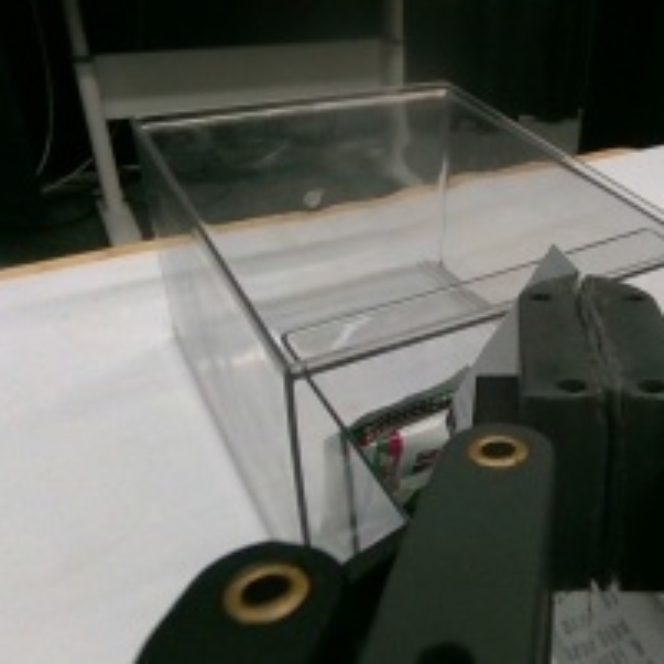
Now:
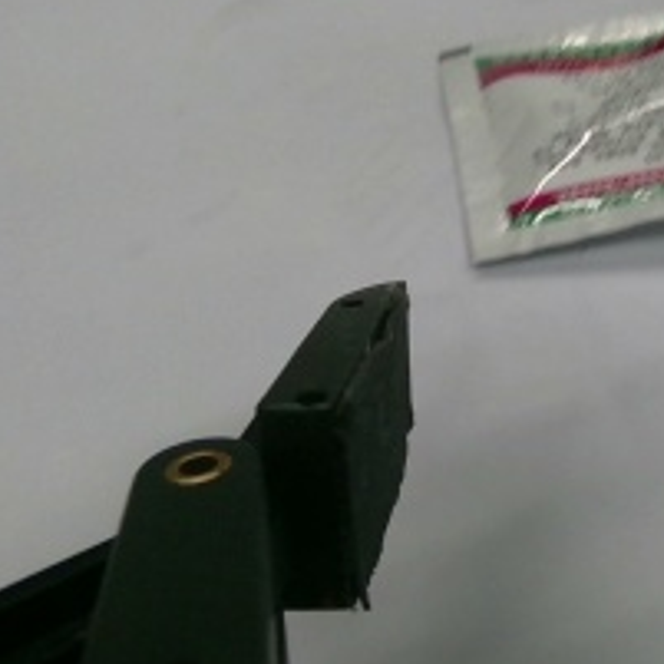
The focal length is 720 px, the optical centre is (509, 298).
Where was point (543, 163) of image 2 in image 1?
out of view
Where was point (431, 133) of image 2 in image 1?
out of view
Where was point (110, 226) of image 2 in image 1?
out of view
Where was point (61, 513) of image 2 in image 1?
out of view
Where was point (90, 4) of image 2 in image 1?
out of view
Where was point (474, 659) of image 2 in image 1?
out of view
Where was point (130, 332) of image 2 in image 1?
out of view
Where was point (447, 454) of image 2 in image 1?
out of view
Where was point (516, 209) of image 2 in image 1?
out of view
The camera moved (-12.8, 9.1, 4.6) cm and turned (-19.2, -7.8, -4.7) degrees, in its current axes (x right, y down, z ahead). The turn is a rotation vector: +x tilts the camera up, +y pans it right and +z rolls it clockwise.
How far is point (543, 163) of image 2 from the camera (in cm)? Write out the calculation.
Same point in image 1: out of view, so can't triangulate
Estimated depth ≈ 18.4 cm
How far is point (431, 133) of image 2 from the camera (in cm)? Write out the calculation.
Same point in image 1: out of view, so can't triangulate
Estimated depth ≈ 19.2 cm
